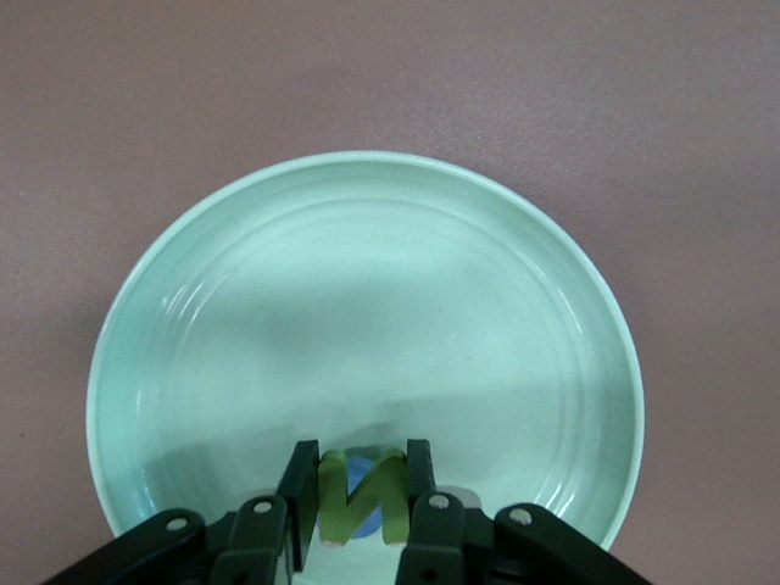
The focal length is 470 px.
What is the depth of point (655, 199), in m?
0.18
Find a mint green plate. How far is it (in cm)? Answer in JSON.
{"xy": [347, 299], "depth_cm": 18.1}
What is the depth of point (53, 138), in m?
0.18
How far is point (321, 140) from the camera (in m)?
0.18
